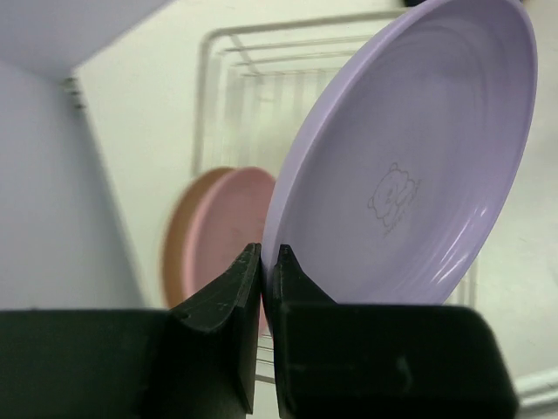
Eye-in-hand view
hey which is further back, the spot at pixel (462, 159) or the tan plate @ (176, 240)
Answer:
the tan plate @ (176, 240)
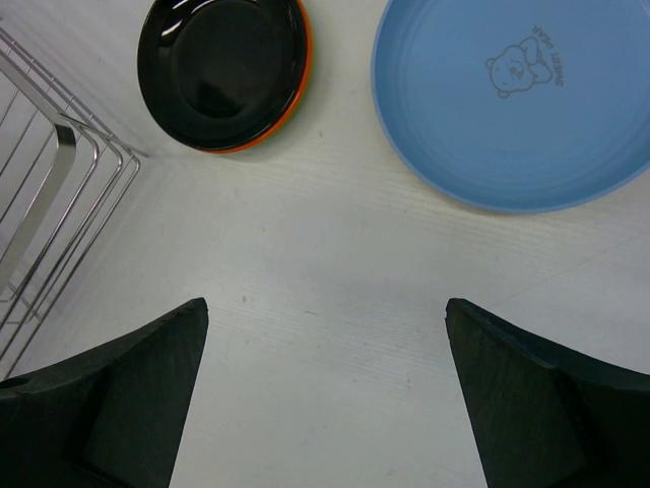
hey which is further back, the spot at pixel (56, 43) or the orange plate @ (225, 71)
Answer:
the spot at pixel (56, 43)
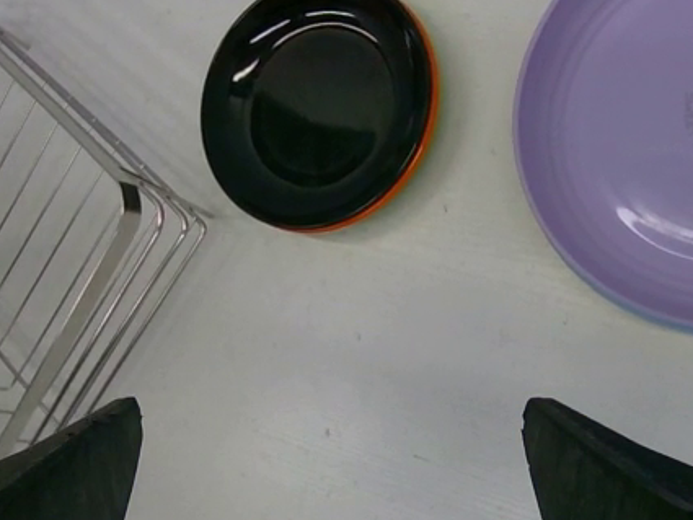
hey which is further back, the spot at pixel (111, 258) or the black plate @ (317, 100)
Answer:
the black plate @ (317, 100)
